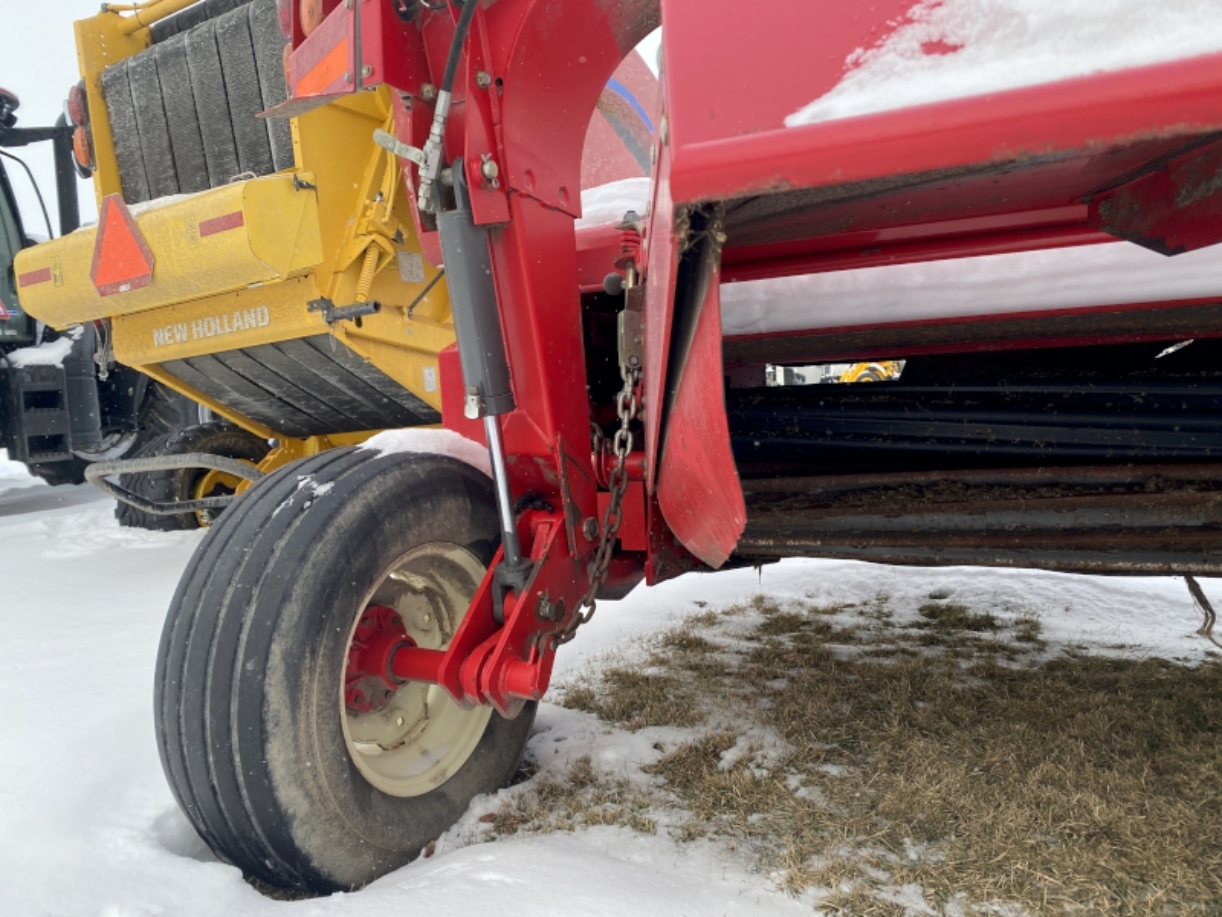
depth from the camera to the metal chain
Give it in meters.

1.64 meters

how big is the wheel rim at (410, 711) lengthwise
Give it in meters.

0.39 meters

